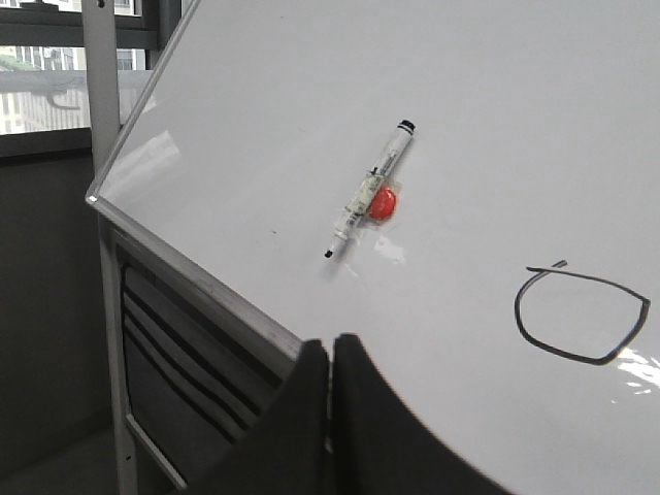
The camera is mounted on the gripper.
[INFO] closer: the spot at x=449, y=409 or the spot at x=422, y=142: The spot at x=449, y=409.
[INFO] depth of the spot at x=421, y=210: 17 inches.
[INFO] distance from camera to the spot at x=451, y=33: 18 inches.
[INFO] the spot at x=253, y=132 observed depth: 22 inches.
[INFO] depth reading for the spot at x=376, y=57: 19 inches.
